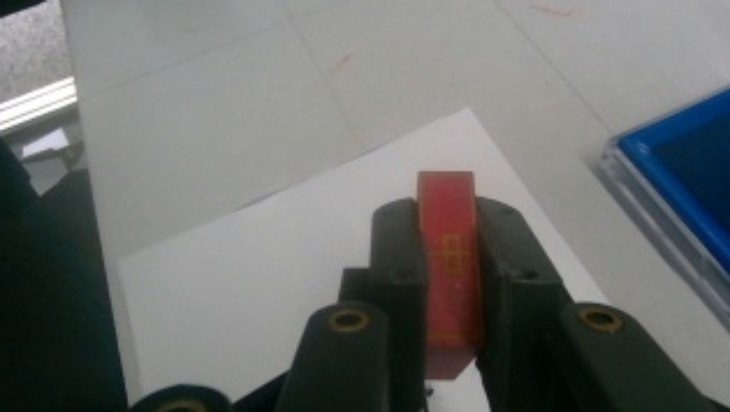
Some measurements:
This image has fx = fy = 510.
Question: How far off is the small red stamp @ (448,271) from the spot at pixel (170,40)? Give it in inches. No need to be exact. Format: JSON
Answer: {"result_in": 9}

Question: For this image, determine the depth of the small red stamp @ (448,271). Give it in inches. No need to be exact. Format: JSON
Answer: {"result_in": 4}

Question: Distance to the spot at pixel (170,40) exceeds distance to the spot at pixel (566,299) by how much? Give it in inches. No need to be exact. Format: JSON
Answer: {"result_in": 7}

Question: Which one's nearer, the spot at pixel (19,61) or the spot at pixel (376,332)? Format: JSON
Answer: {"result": "spot at pixel (376,332)"}

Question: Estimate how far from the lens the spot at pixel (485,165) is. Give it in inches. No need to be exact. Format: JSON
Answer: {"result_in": 8}

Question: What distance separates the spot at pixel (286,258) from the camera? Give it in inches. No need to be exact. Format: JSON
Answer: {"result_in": 7}

